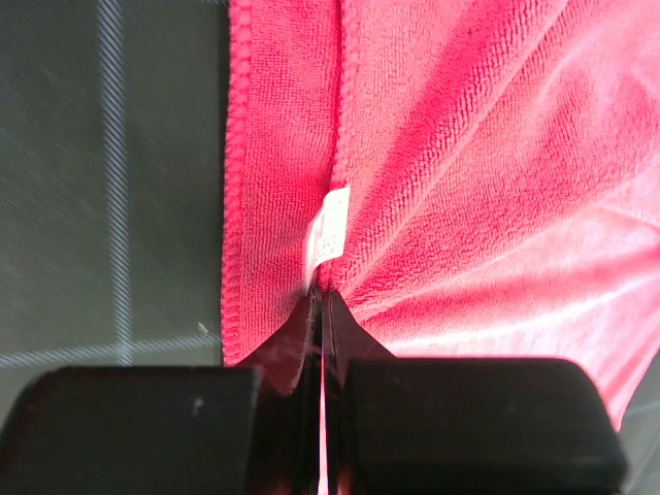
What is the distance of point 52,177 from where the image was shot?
0.348ft

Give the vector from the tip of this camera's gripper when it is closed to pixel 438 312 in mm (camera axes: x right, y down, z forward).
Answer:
(50, 9, 27)

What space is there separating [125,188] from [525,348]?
203 millimetres

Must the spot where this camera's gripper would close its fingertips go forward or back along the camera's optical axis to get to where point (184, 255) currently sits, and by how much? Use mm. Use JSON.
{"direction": "back", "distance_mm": 21}

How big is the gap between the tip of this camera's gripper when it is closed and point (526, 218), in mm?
91

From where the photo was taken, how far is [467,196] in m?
0.156

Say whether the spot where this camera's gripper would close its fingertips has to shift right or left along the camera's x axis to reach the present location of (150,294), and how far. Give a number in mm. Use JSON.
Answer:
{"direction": "left", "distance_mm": 55}

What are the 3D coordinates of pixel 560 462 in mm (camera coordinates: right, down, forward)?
(17, 16, 30)

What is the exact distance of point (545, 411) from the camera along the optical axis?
0.032 m

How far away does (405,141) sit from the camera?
139 millimetres

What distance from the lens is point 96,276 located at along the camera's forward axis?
0.121 metres

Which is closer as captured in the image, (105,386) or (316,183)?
(105,386)

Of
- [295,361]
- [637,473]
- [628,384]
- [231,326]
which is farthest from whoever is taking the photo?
[637,473]

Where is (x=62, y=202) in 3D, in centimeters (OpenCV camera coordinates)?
(-7.3, -1.3, 10.9)

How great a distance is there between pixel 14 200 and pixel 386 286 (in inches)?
4.73

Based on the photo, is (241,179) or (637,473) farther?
(637,473)

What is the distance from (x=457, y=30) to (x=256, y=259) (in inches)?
3.92

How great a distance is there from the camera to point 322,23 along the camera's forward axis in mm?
116

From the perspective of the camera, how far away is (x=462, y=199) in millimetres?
156

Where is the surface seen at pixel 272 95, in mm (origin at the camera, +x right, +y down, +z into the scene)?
(-17, -45, 118)

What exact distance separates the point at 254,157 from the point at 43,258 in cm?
6.6

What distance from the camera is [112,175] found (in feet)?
0.366

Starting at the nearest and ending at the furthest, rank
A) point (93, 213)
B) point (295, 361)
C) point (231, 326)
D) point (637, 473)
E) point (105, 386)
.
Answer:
point (105, 386), point (295, 361), point (93, 213), point (231, 326), point (637, 473)

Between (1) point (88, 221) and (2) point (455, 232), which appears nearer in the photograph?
(1) point (88, 221)

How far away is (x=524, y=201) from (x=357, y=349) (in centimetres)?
11.1

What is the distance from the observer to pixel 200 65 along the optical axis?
0.109 metres

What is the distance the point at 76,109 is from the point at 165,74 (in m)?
0.024
